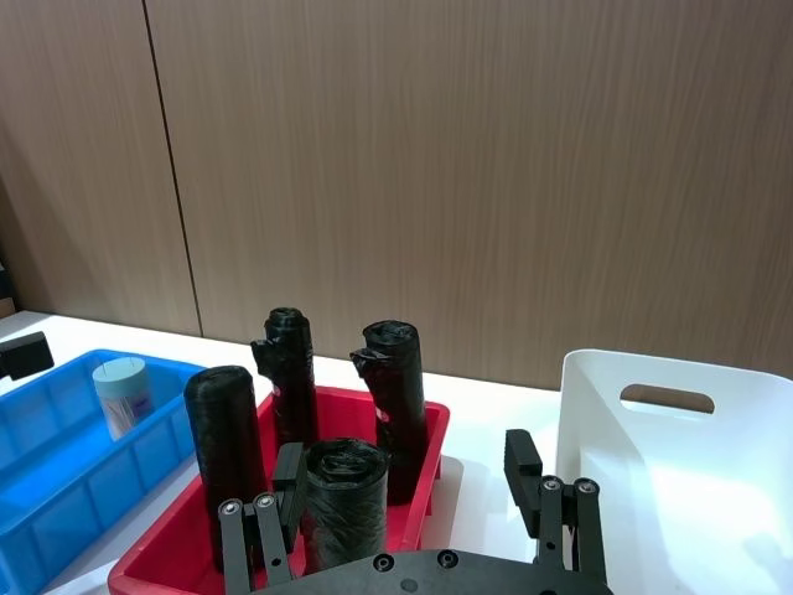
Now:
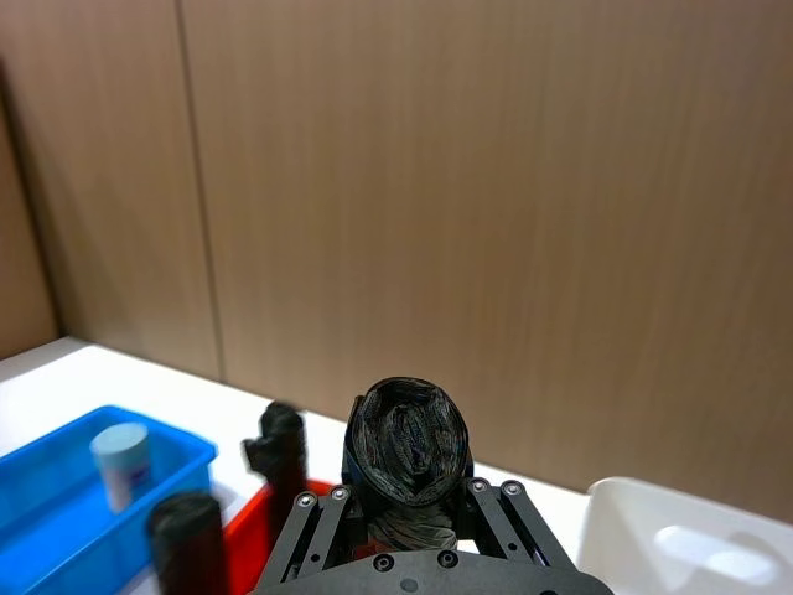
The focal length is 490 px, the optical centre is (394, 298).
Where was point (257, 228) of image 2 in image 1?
[230, 173]
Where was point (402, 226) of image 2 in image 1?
[374, 157]
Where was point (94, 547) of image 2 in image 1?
[116, 453]
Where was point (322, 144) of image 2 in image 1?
[293, 83]
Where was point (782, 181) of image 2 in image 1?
[700, 86]
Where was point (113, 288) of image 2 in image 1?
[77, 252]
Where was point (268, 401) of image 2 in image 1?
[249, 346]
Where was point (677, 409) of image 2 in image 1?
[627, 299]
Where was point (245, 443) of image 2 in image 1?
[254, 344]
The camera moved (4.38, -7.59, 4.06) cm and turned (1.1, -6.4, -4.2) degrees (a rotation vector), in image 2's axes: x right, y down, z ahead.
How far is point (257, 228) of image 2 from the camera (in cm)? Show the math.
In image 1: (230, 173)
Lens distortion: small
Without the rotation = (230, 173) rotated by (-1.1, 6.4, 4.2) degrees = (298, 177)
Disparity in y = 177 - 228 = -51 px
Pixels from centre = 177 - 298 = -121 px
Depth = (focal length * move down - pixels from centre * move ahead) / disparity = (490 * (-7.59) - (-121) * 4.06) / (-51) = (-3719.1 - (-491.26)) / (-51) = -3227.84 / (-51) = 63.3 cm
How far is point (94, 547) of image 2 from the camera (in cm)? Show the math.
In image 1: (116, 453)
Lens distortion: small
Without the rotation = (116, 453) rotated by (-1.1, 6.4, 4.2) degrees = (173, 437)
Disparity in y = 437 - 547 = -110 px
Pixels from centre = 437 - 298 = 139 px
Depth = (focal length * move down - pixels from centre * move ahead) / disparity = (490 * (-7.59) - 139 * 4.06) / (-110) = (-3719.1 - 564.34) / (-110) = -4283.44 / (-110) = 38.9 cm
